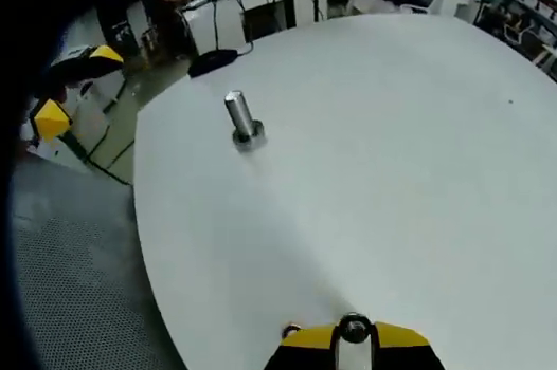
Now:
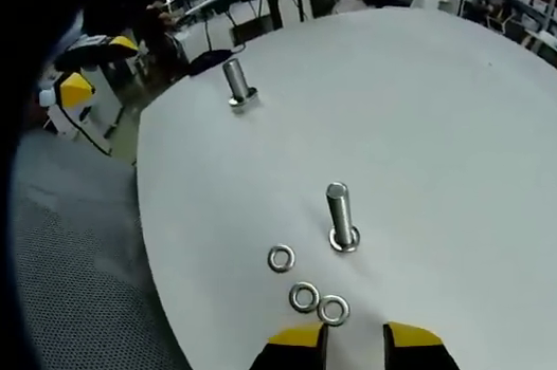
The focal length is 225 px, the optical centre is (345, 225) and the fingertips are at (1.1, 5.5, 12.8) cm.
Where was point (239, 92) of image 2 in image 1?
[244, 129]
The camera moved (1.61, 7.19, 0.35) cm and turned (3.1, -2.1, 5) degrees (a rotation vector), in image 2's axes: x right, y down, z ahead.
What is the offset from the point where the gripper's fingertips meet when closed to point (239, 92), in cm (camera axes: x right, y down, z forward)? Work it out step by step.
Same point in image 1: (244, 129)
Lens distortion: too large to triangulate
Depth ~ 19.9 cm
Right of the camera ~ -11.9 cm
Down from the camera ~ -15.0 cm
From the fingertips = (right, down, depth) - fingertips = (-11.9, -15.0, 19.9) - (1.1, 5.5, 12.8) = (-13.0, -20.5, 7.1) cm
If I closed now, would that point be between the fingertips? no
